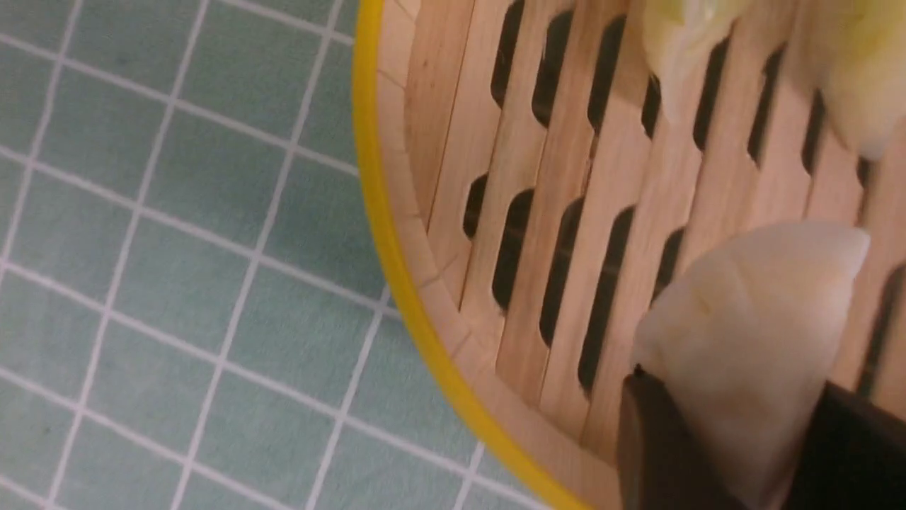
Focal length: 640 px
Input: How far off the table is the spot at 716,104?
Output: 0.9 inches
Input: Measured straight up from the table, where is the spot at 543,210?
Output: 1.0 inches
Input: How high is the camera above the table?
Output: 8.5 inches
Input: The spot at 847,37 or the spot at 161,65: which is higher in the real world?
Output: the spot at 847,37
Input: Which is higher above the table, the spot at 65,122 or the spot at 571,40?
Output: the spot at 571,40
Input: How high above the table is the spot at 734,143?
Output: 1.0 inches
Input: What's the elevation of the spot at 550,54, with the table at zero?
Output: 0.9 inches
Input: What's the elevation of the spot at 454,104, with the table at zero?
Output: 1.2 inches
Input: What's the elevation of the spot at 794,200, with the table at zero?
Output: 1.0 inches
